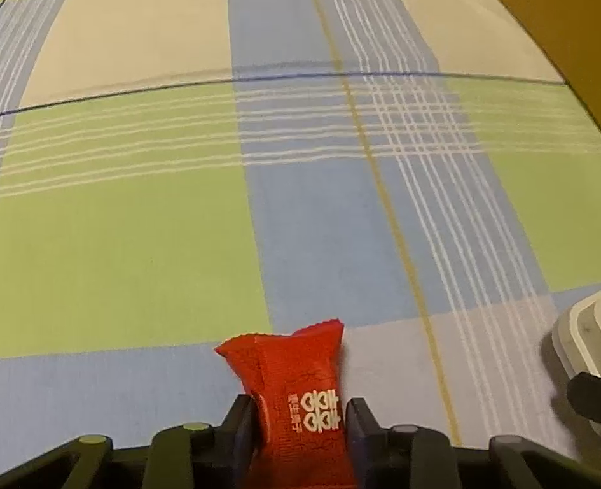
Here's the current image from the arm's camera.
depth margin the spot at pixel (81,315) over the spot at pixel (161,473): 12 centimetres.
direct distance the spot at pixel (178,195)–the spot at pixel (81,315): 8 centimetres.
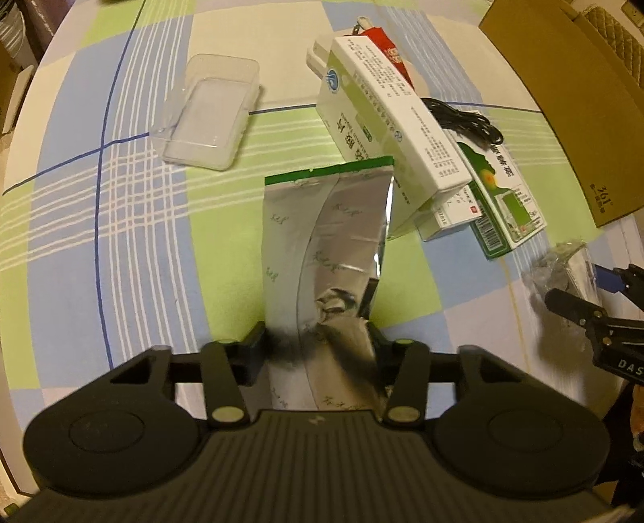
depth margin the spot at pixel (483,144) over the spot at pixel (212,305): 3 centimetres.
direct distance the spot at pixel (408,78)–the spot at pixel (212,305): 21 centimetres.
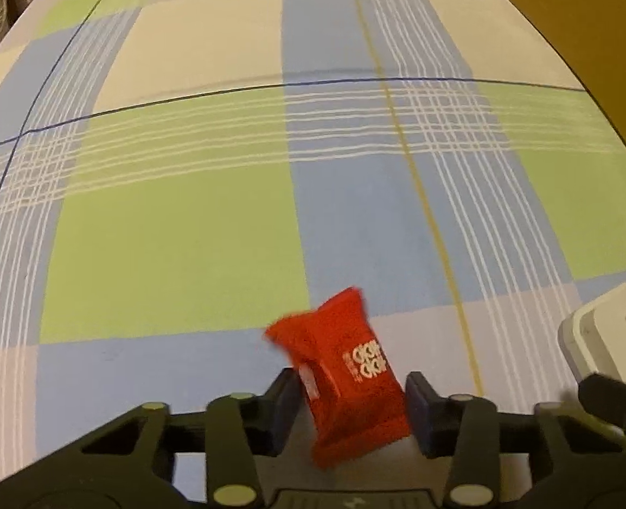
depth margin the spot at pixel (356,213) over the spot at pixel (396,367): 4 centimetres.
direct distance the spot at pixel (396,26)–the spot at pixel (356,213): 21 centimetres.
